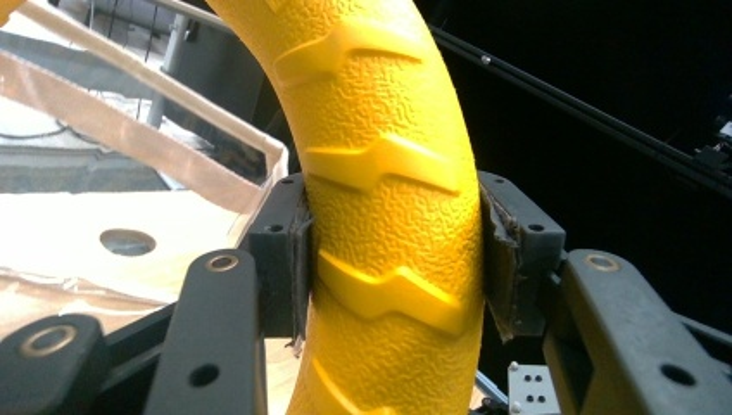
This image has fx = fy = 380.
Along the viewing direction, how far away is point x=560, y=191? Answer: 101.4 cm
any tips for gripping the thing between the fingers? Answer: squeeze it evenly from both sides and keep a firm hold so it doesn't twist.
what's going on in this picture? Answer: a dark robotic gripper is holding a curved, textured yellow object, with a pale see-through container on the left and a dark background on the right.
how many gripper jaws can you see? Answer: two jaws
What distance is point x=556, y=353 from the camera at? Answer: 7.5 cm
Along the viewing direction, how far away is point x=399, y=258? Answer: 8.0 cm
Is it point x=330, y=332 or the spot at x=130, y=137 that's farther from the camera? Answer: the spot at x=130, y=137
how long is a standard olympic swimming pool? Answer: 50 meters
